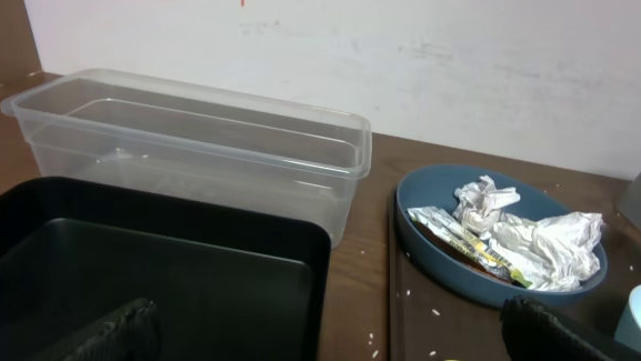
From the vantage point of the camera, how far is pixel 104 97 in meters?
0.43

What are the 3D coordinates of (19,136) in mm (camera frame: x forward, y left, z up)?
(457, 376, 55)

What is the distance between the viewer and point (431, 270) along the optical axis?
32.3 cm

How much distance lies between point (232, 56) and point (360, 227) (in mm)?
365

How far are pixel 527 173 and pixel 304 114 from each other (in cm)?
39.1

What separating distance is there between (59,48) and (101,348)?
2.359 ft

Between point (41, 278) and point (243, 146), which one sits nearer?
point (41, 278)

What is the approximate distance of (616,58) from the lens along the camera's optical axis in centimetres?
51.4

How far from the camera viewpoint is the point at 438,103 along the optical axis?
582 mm

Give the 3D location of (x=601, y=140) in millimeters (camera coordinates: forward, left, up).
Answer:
(576, -461, 66)

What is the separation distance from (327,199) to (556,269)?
226mm

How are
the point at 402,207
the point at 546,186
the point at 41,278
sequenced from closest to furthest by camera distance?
1. the point at 41,278
2. the point at 402,207
3. the point at 546,186

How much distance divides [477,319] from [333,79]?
16.27 inches

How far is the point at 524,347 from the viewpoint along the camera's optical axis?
0.08 metres

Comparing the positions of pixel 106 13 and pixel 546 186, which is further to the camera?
pixel 106 13

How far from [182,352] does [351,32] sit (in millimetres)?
474

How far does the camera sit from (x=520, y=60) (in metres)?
0.53

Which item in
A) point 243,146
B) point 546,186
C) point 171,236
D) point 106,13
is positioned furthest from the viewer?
point 106,13

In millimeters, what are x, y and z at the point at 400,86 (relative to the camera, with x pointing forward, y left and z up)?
(575, -128, 150)

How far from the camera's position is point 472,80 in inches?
21.87

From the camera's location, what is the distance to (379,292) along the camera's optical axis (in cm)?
31.9

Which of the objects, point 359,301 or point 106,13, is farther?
point 106,13

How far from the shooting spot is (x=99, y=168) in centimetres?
32.6
